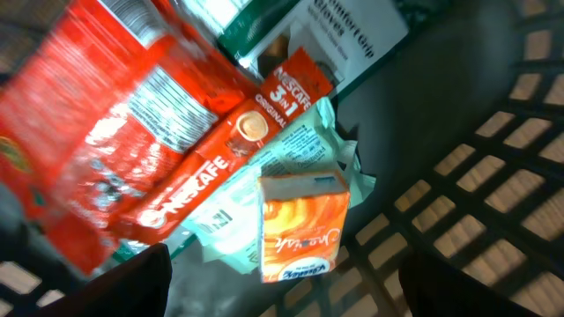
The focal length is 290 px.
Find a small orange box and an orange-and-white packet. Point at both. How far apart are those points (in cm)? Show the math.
Small orange box: at (306, 198), depth ≈ 15.8 cm
Orange-and-white packet: at (296, 84), depth ≈ 16.5 cm
Difference in the image plane ≈ 6.5 cm
Depth difference = 16.5 - 15.8 = 0.7 cm
Total distance = √(difference in the image plane² + depth difference²) = √(6.5² + 0.7²) = 6.5 cm
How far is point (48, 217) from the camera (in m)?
0.180
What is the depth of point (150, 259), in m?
0.086
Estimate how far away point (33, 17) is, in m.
0.149
